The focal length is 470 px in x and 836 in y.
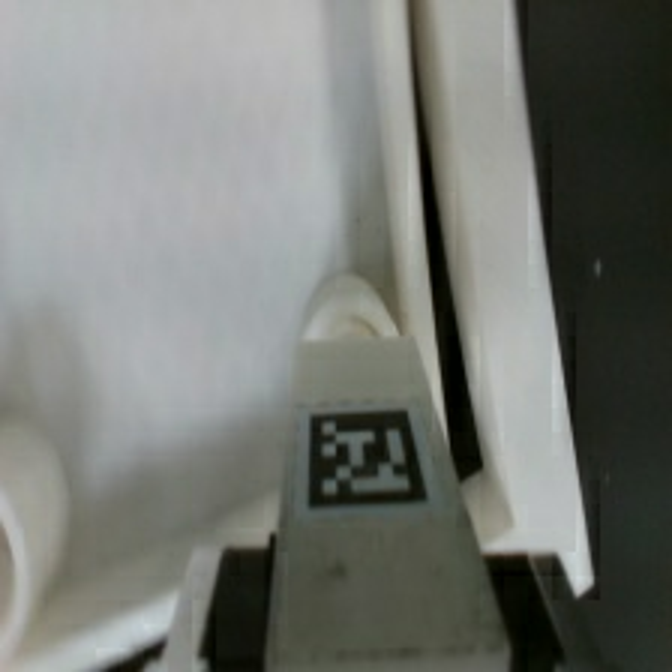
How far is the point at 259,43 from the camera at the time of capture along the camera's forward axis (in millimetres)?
150

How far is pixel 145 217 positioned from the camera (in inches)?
6.05

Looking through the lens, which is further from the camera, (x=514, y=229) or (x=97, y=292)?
(x=97, y=292)

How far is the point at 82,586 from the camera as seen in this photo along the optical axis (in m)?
0.162

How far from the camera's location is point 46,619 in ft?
0.499

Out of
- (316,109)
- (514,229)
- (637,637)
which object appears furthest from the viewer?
(637,637)

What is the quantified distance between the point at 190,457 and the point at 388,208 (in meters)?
0.082

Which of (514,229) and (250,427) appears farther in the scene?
(250,427)

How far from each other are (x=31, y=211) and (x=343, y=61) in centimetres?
10.2

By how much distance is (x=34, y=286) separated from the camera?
6.03 inches

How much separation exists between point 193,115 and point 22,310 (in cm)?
6.6

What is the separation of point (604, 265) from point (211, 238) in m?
0.132

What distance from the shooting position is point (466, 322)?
5.42 inches

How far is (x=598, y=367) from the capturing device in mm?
165

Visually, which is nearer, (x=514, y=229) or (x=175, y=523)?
(x=514, y=229)

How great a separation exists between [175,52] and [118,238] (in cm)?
3.8

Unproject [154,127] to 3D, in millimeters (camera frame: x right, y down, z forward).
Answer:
(-59, -36, 151)

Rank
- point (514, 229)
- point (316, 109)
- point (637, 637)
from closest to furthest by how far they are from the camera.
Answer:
1. point (514, 229)
2. point (316, 109)
3. point (637, 637)

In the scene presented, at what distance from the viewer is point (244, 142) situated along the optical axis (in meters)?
0.153

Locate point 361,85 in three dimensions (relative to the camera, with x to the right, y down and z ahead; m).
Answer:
(0.007, -0.044, 0.152)

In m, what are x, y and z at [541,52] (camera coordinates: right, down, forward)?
(0.065, -0.051, 0.155)

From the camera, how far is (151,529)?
0.164 meters

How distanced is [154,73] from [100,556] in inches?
3.68
